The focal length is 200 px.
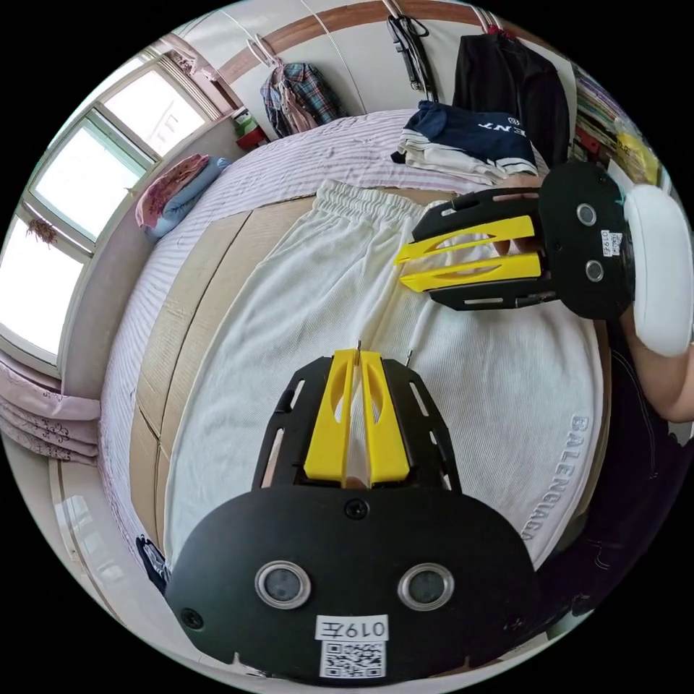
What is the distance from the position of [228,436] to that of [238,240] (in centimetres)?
56.6

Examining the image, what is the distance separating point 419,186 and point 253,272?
0.455 metres

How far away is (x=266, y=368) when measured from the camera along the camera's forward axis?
34.6 cm

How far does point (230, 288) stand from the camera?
46.3cm

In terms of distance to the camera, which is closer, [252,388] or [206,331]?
[252,388]

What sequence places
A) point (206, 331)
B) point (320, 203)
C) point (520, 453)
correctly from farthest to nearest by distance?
point (206, 331)
point (320, 203)
point (520, 453)

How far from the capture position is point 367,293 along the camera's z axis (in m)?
0.298

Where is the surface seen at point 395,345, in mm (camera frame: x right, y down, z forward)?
(60, -11, 263)

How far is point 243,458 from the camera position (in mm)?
315

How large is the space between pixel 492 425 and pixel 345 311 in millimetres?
263

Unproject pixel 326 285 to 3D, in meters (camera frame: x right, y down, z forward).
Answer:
(-0.040, -0.117, 0.339)

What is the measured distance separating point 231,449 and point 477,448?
41.2 centimetres

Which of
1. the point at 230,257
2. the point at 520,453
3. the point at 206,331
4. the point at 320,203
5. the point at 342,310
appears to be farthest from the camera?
the point at 230,257

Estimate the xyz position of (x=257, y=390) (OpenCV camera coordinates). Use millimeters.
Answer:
(-164, 67, 340)

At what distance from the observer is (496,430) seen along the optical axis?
207 millimetres

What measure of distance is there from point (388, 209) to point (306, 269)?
7.40 inches

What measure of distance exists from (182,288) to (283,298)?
56.7cm

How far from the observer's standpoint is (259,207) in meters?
0.554

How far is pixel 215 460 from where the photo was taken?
0.337 meters

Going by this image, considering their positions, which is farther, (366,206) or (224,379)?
(224,379)

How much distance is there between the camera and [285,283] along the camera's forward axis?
14.78 inches

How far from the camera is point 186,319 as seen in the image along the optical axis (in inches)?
20.27

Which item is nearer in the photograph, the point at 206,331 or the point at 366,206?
the point at 366,206
